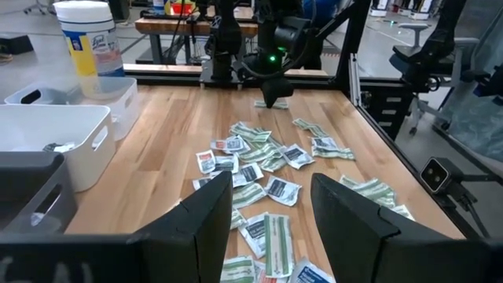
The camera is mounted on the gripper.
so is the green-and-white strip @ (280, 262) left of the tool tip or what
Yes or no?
No.
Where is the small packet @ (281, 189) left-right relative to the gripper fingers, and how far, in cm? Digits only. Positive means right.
3.5
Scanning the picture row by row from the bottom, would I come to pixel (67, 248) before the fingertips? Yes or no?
Yes.
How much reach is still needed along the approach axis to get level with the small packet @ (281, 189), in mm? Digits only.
259
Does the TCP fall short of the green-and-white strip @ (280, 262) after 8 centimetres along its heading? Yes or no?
Yes.
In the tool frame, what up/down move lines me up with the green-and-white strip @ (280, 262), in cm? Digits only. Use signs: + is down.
18.0
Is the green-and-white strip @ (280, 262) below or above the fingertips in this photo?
Below.
